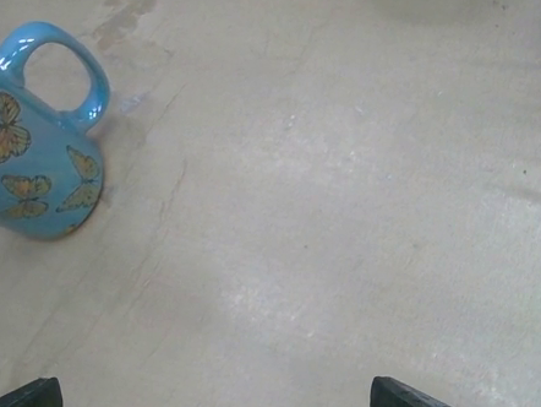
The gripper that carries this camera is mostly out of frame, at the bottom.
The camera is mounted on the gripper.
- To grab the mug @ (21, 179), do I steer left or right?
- Left.
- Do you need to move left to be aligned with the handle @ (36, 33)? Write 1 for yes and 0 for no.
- 1
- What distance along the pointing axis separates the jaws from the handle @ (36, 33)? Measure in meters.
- 0.223 m.
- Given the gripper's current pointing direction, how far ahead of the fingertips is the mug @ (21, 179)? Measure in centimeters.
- 17.7 cm.
